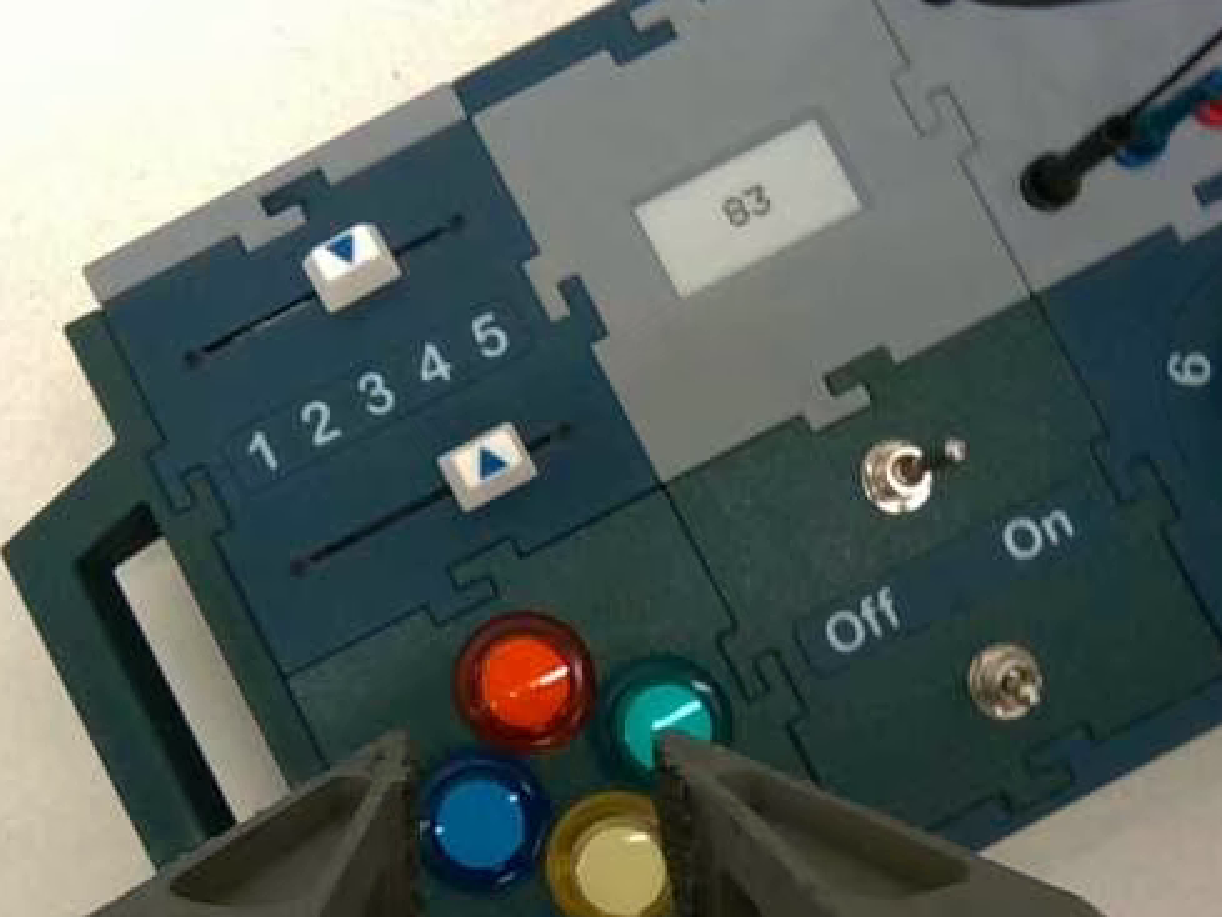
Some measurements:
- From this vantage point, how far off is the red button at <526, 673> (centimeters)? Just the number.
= 24.5
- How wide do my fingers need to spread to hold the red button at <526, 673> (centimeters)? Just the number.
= 3.1
